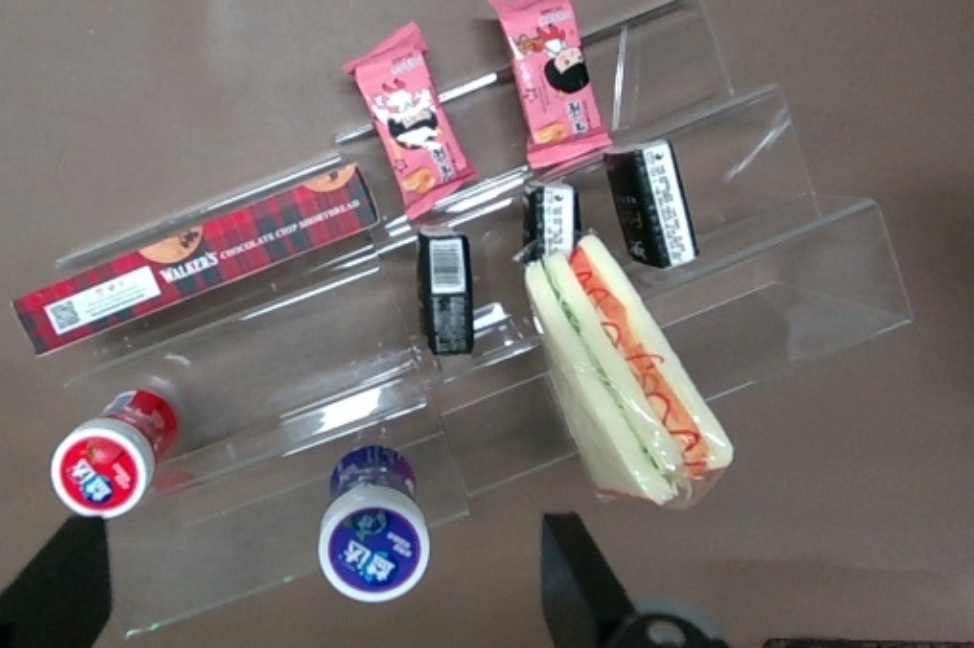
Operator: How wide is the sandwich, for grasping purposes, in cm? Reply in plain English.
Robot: The span of the sandwich from edge to edge is 6.6 centimeters.
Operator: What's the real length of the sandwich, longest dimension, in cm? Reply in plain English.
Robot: Physically, the sandwich is about 15.0 centimeters in length.
